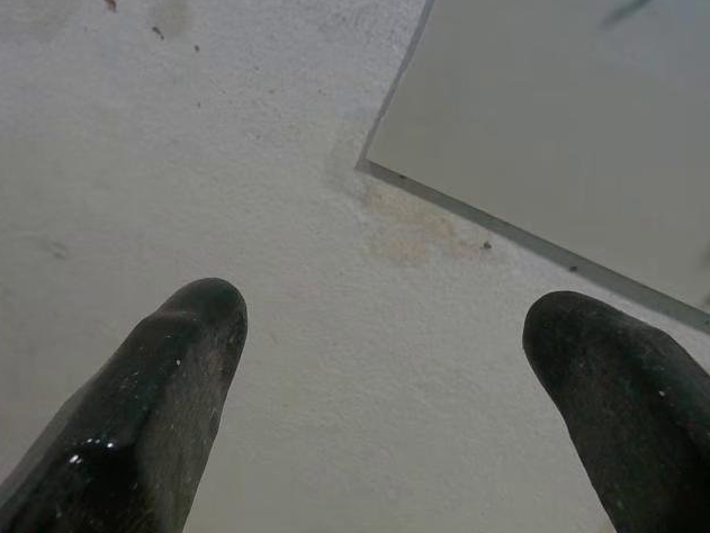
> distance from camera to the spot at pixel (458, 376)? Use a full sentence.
The z-distance from the camera to the spot at pixel (458, 376) is 31.5 centimeters.
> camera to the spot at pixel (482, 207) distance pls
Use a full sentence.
The depth at the spot at pixel (482, 207) is 27.2 centimeters.
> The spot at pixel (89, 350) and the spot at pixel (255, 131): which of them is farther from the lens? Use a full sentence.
Of the two, the spot at pixel (89, 350) and the spot at pixel (255, 131), the farther is the spot at pixel (89, 350).
